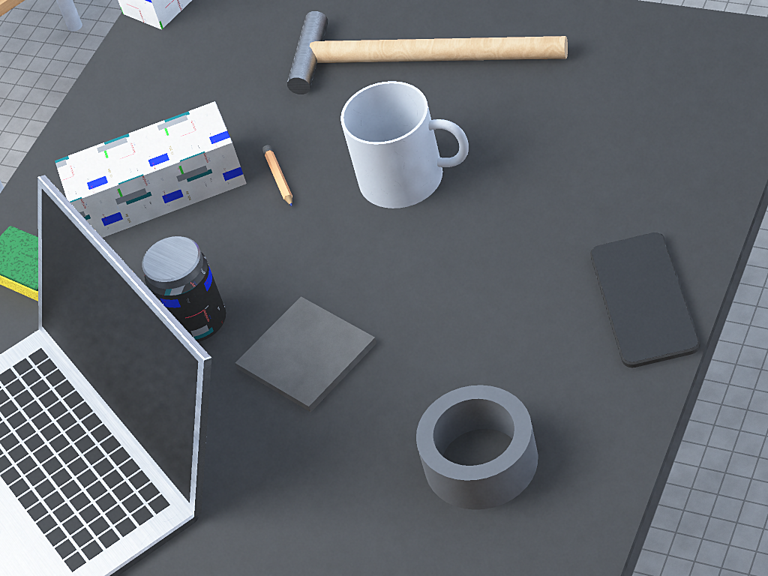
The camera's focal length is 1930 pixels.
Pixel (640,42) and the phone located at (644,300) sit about 1.2 ft from each other.
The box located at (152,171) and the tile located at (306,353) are 0.9 ft apart.
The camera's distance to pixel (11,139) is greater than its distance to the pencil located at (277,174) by 4.4 ft.
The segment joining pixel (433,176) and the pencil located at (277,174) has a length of 0.6 ft.
